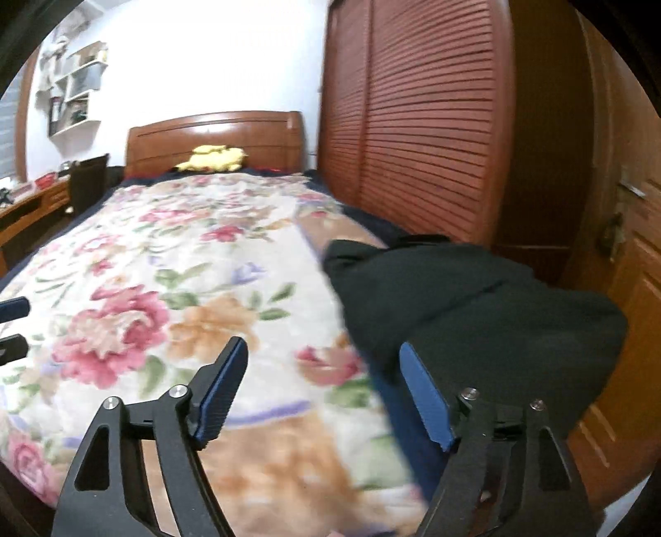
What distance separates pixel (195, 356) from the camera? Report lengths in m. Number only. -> 0.309
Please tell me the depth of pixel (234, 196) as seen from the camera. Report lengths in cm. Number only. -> 118.7
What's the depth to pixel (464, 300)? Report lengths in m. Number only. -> 0.204
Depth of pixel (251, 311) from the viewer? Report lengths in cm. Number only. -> 41.4
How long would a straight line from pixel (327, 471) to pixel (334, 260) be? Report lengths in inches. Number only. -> 9.5
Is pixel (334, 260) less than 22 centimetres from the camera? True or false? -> False.
